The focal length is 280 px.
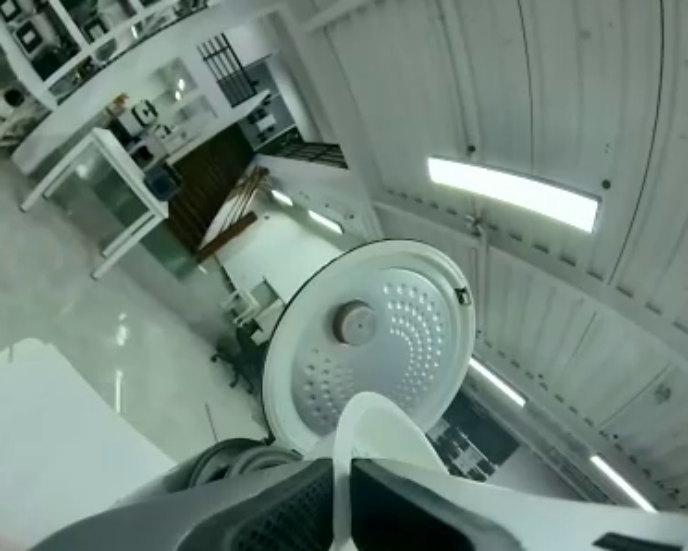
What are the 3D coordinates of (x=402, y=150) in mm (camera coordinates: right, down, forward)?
(595, -1301, 2820)

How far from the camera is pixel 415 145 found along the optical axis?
260.6cm

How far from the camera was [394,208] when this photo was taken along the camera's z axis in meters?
3.225

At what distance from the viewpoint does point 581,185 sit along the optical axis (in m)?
1.462

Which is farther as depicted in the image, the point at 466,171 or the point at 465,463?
the point at 465,463

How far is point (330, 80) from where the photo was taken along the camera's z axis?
2664mm

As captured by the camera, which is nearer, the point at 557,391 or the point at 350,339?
the point at 350,339

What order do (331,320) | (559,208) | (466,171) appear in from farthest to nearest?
(466,171)
(559,208)
(331,320)

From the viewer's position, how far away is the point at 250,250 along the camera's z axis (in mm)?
4560

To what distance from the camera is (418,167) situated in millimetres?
2770

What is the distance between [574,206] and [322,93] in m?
2.507

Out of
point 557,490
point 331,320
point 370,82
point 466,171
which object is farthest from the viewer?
point 557,490

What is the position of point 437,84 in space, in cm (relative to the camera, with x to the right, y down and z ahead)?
(70.1, -148.3, 194.0)

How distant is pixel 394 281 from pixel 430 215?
2.815 m

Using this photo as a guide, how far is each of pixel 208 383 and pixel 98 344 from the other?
111.1cm

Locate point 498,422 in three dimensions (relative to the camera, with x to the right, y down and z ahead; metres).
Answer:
(2.602, 2.362, 3.883)

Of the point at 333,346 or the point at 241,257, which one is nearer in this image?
the point at 333,346

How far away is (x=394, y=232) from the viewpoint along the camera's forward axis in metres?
3.919

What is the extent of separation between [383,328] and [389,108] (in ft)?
9.315

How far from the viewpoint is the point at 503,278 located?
2646 millimetres

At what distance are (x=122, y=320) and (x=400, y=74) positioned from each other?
2.956 m

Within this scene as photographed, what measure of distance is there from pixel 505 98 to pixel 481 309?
2.445m

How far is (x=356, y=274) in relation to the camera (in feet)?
0.793
